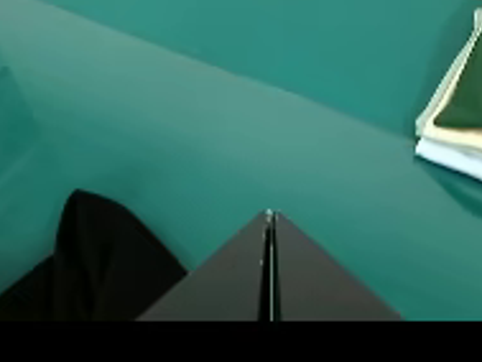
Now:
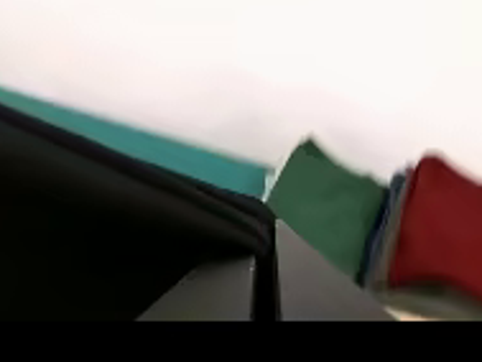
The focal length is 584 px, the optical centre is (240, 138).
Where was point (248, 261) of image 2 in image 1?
on the gripper
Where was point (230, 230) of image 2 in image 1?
moved
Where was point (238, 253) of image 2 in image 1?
on the gripper
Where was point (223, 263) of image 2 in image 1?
on the gripper
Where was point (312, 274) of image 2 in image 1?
on the gripper
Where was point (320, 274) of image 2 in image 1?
on the gripper
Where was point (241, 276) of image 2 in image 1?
on the gripper
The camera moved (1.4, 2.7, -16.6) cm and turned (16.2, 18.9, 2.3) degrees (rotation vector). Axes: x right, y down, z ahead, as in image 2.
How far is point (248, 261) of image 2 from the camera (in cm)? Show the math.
Match in image 1: it moves with the camera, so can't triangulate
Depth ≈ 13.0 cm
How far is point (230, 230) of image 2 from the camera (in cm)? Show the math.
Match in image 1: it moved, so can't triangulate
Depth ≈ 12.6 cm
